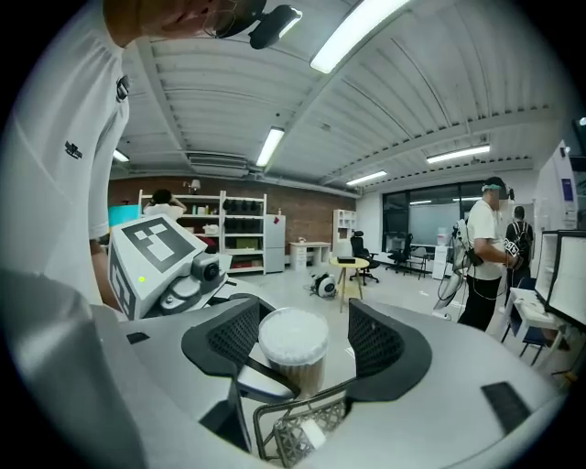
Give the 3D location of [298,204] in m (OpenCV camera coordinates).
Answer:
(-0.047, -0.916, 4.312)

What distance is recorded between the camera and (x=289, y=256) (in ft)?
13.98

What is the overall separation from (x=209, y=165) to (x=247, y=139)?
114.4 centimetres

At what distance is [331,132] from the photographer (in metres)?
2.08

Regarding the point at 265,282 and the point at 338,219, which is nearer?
the point at 265,282

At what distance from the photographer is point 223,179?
3374 mm

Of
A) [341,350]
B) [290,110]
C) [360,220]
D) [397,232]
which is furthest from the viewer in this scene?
[360,220]

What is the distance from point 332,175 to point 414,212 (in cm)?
283.9

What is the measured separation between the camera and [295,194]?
167.48 inches

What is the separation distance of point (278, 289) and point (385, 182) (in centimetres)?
467.4

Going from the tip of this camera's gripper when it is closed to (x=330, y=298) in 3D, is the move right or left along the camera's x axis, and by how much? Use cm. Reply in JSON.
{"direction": "right", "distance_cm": 55.5}

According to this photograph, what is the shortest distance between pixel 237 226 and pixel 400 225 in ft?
16.08

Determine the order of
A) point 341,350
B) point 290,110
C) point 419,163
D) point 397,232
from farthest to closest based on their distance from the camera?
point 397,232
point 419,163
point 290,110
point 341,350

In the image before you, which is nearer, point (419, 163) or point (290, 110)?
point (290, 110)

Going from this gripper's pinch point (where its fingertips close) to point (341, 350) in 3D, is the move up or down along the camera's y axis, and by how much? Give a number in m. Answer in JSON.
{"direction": "down", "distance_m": 1.139}

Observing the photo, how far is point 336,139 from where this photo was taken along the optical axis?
7.469ft

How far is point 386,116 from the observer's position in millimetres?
1490

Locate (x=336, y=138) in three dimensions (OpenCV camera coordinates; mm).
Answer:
(689, -1776, 2252)

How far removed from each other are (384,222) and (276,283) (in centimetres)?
421.6

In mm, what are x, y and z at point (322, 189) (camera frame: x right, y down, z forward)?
(749, -1440, 4323)

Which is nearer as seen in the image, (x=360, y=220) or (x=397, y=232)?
(x=397, y=232)

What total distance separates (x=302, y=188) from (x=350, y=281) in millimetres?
3025

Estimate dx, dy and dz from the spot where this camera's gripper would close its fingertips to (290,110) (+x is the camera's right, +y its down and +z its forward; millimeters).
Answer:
(-122, -1848, 1515)

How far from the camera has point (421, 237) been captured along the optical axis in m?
3.39

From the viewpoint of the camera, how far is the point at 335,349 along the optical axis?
1.16 m

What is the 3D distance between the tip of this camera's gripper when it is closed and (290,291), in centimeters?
263.3

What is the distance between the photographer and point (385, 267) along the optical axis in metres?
3.95
